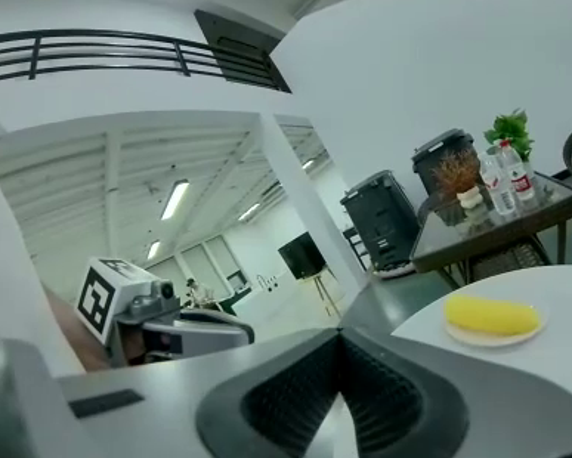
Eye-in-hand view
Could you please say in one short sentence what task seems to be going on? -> It seems that grippers are being used to handle the yellow item on the white plate, perhaps to pick it up or place it.
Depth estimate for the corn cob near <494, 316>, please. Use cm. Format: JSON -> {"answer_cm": 22.4}
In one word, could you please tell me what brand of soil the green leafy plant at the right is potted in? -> Unknown
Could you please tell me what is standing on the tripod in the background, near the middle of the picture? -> A dark, flat screen or board
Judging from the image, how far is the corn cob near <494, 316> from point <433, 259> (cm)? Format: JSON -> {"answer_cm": 48.9}
